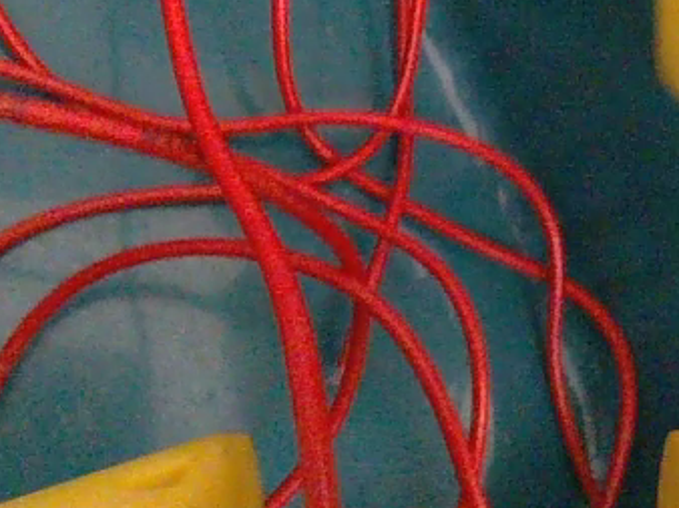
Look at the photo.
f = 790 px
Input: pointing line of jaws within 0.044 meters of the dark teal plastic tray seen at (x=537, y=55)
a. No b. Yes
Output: b
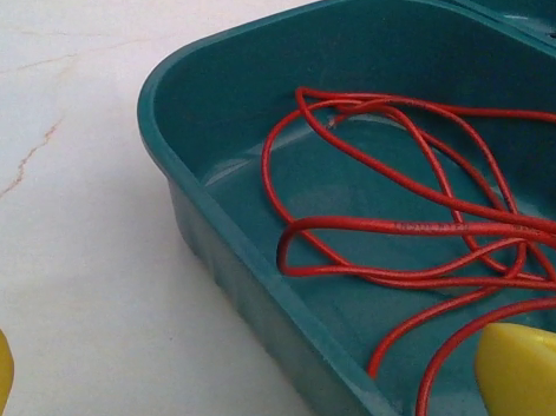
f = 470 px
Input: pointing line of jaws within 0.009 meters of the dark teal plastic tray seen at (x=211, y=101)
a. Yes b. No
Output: b
